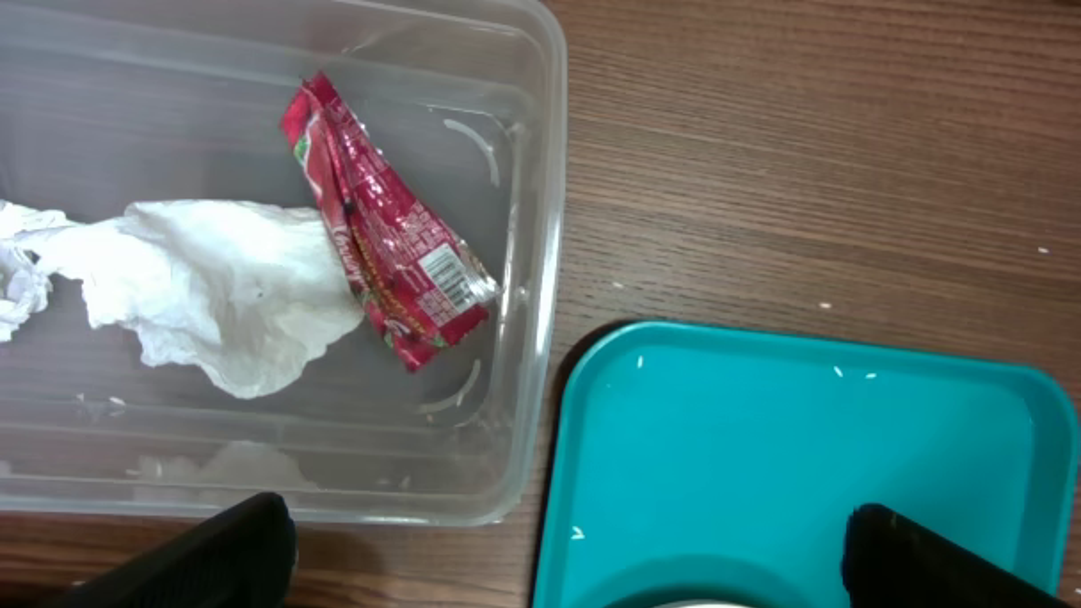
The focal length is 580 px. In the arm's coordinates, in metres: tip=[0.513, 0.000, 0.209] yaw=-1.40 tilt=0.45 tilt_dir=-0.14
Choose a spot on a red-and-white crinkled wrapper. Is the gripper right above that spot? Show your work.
Red-and-white crinkled wrapper: pixel (424, 287)
Where the gripper would land: (522, 409)
Error right in the image ≈ -0.043 m
Error up in the image ≈ 0.045 m
Image right, in the arm's axes = (cos(yaw), sin(yaw)) = (cos(-1.40), sin(-1.40)) = (0.170, -0.985)
Image up, in the arm's axes = (-sin(yaw), cos(yaw)) = (0.985, 0.170)
Move = error right · image right + error up · image up = -0.043 · (0.170, -0.985) + 0.045 · (0.985, 0.170) = (0.037, 0.050) m
New position = tip + move = (0.513, 0.000) + (0.037, 0.050) = (0.550, 0.050) m
Distance to move = √(0.037² + 0.050²) = 0.062 m
Lined up (within 0.02 m)? 0.062 ≥ 0.02, so no
